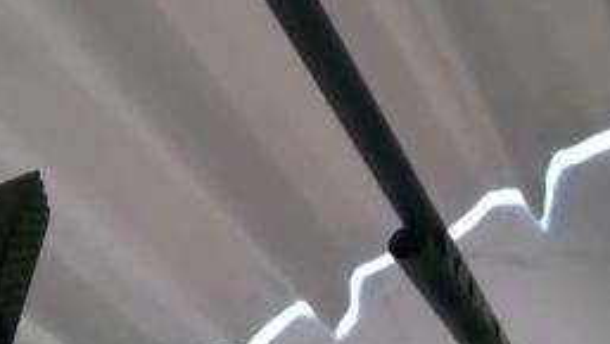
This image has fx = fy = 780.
Input: Please report the distance between the lens and the spot at x=594, y=326. Answer in feet. Digits only.
Output: 3.7
Input: Camera-to-spot at x=577, y=88 range? Answer in feet. Digits only.
Output: 4.2
Input: Would you say the spot at x=513, y=136 sits under 2ft away from the camera? (Y/N)
Output: N.
Input: Is the spot at x=55, y=342 nearer than 2ft to the camera or not? (Y/N)
Output: N.
Input: The spot at x=594, y=326 from the spot at x=513, y=136, distance? Answer in feet. Digits only.
Output: 1.1
Input: Give me the depth of the spot at x=302, y=96. Answer in feet. Digits only.
Output: 3.8
Input: Let me check the distance from the spot at x=55, y=342 to the spot at x=302, y=96. Answer in feet. Digits only.
Output: 1.9
